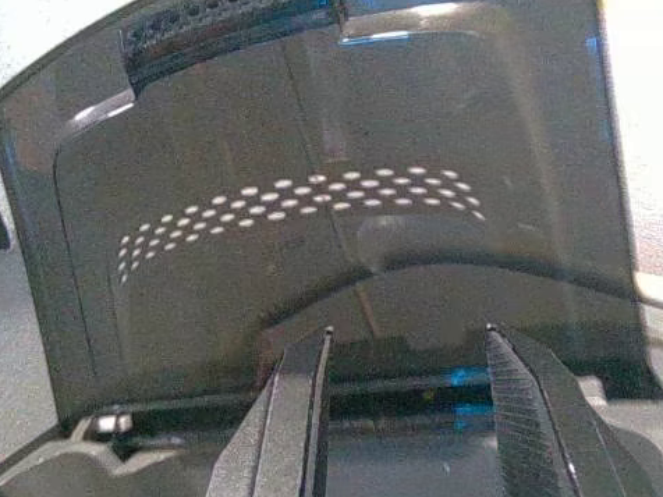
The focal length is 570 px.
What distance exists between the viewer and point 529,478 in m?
0.081

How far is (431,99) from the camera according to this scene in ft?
1.091

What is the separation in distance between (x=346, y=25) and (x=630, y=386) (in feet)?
0.891

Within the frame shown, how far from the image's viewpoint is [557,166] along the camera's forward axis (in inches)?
12.43

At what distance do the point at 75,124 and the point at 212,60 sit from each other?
0.410 feet

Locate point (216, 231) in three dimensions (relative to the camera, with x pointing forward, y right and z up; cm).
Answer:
(40.4, -8.1, 1.2)

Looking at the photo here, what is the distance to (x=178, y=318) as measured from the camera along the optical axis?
1.413 ft

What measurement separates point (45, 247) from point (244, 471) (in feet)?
1.429

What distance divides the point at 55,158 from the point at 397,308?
28.1 cm

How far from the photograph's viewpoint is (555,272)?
0.327 metres

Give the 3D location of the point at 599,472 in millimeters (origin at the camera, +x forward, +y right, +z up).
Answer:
(68, 34, -28)

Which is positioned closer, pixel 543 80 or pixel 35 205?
pixel 543 80

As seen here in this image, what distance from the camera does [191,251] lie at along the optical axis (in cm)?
41.4

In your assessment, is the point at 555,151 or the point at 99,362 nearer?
the point at 555,151

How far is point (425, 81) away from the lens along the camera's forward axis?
331 millimetres

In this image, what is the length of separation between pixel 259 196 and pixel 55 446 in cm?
24.6

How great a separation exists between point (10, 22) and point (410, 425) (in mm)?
575

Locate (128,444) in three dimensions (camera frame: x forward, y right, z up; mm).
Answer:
(423, -152, -148)

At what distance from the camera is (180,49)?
37.4 centimetres

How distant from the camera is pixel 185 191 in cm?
40.3
